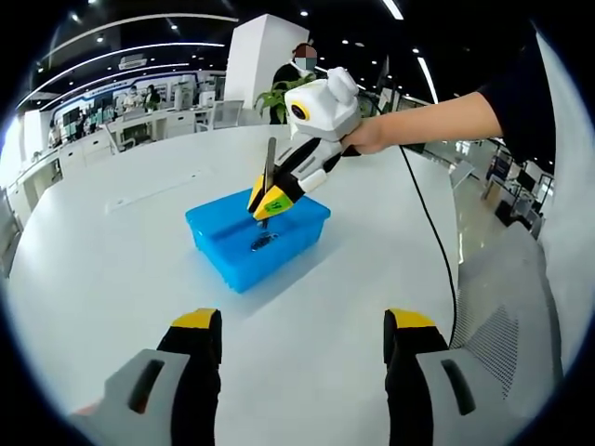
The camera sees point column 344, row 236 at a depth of 32.1 centimeters.
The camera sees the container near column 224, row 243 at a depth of 25.9 centimeters.
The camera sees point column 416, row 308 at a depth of 21.3 centimeters.
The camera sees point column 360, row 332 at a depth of 18.3 centimeters.
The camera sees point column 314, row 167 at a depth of 21.1 centimeters.
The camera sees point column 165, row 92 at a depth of 349.2 centimeters.
